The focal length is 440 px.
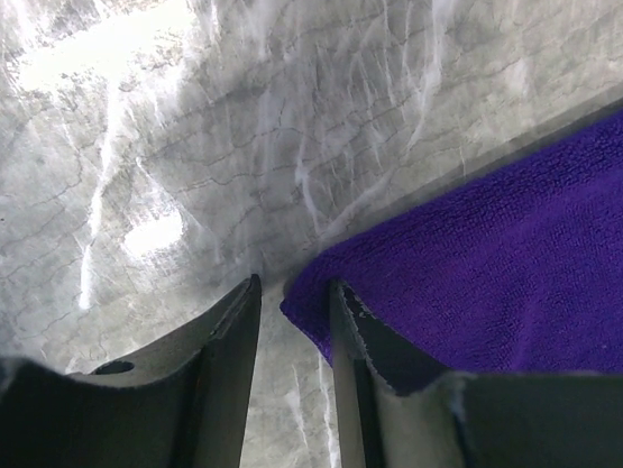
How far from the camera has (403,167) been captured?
139 millimetres

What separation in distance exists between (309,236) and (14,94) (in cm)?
9.1

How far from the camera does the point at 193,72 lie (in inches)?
4.62

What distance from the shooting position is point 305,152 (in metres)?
0.132

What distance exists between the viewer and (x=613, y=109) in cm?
13.9

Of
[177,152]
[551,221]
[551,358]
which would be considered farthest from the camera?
[551,358]

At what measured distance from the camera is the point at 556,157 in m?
0.141

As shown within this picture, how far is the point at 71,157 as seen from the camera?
4.84 inches

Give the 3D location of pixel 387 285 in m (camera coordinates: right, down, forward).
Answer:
(0.027, 0.018, 0.156)

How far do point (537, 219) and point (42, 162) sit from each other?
0.156 meters

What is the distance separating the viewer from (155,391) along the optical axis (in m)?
0.051

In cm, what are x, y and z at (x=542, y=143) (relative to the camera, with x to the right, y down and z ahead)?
(7.5, -2.9, 14.1)

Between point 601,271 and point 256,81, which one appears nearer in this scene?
point 256,81

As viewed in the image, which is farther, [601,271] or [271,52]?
[601,271]

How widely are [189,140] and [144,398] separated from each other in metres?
0.091

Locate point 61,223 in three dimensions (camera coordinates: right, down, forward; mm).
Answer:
(-76, -3, 132)

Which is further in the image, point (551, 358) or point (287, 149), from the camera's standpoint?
point (551, 358)

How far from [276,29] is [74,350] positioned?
12.7 centimetres

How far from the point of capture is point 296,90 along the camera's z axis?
0.404 feet

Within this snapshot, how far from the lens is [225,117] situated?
124 mm

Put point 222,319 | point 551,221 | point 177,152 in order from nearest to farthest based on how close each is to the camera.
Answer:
point 222,319, point 177,152, point 551,221

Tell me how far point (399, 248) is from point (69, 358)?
12.3 cm

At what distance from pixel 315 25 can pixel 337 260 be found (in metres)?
0.073
